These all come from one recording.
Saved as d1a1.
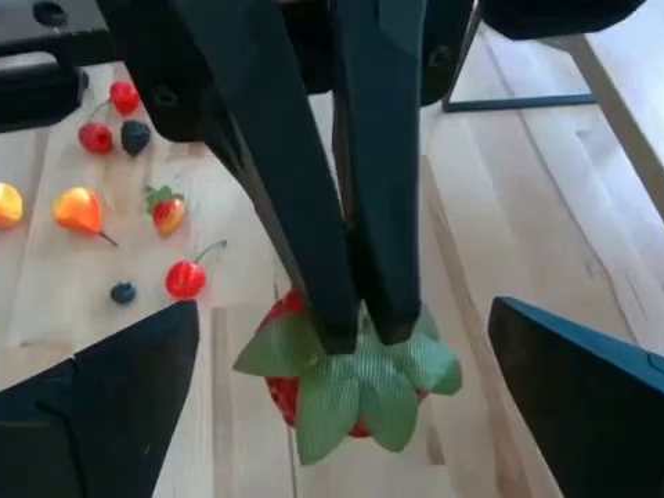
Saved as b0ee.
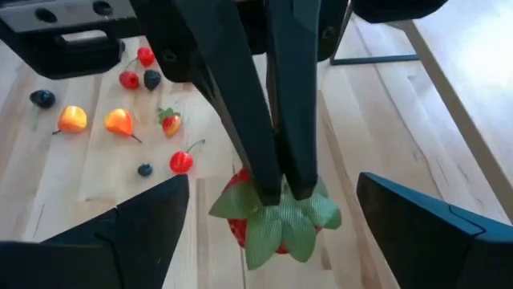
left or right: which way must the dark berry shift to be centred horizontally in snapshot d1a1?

Right

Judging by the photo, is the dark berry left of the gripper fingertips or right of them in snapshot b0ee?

Left

